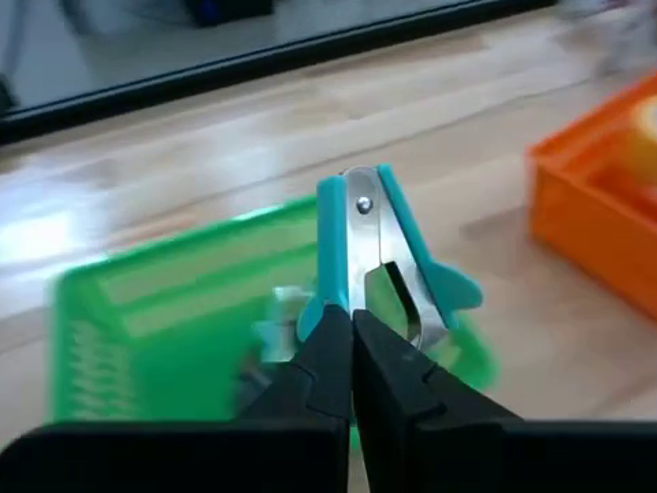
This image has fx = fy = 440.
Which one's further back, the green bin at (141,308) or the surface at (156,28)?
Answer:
The surface at (156,28).
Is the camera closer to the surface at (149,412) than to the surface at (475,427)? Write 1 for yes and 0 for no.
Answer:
0
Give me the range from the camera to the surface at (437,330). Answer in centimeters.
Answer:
12.2 cm.
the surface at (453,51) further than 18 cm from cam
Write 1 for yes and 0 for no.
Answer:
1
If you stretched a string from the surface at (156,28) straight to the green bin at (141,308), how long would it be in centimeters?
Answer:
224.0 cm.
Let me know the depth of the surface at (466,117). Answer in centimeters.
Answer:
33.4 cm.
